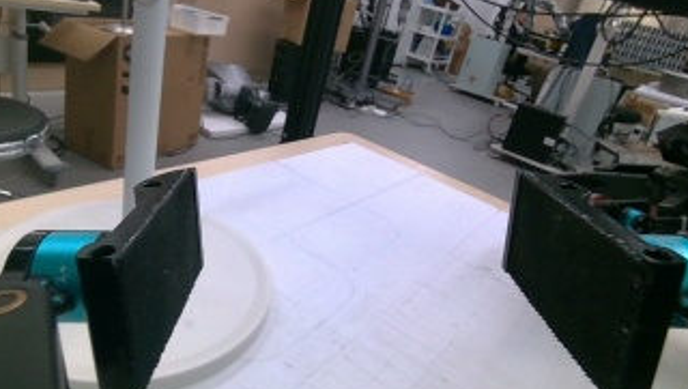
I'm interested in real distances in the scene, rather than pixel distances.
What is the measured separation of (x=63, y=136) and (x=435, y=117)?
297.6 cm

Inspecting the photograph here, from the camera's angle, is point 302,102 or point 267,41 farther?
point 267,41

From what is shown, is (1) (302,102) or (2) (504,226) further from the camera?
(1) (302,102)

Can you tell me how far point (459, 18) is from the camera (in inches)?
210.80

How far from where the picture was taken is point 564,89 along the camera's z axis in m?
3.45

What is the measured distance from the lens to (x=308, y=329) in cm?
34.7

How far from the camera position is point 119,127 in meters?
1.71

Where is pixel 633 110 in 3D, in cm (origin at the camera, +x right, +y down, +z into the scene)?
(232.0, -68.0, 389.4)

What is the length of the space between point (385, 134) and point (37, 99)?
2.06 m

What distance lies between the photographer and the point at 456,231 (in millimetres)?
569

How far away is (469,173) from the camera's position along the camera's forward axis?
2.90 metres

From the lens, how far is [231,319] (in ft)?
1.04

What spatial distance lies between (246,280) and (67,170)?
1.63 metres

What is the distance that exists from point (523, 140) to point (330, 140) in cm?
282.3

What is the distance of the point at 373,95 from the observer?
3.87 metres

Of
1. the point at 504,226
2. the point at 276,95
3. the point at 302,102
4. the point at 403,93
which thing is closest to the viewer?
the point at 504,226

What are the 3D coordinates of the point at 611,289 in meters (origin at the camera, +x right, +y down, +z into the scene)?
(0.041, 0.015, 0.075)

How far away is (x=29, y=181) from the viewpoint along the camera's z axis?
5.022 feet

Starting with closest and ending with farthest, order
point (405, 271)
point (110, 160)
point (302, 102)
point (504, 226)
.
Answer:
point (405, 271), point (504, 226), point (302, 102), point (110, 160)

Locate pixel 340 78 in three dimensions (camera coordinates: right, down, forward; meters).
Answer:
(-0.033, -0.981, 3.919)

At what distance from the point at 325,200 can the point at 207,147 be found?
1.82m

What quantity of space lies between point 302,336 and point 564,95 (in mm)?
3574

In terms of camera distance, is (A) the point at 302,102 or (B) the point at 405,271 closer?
(B) the point at 405,271
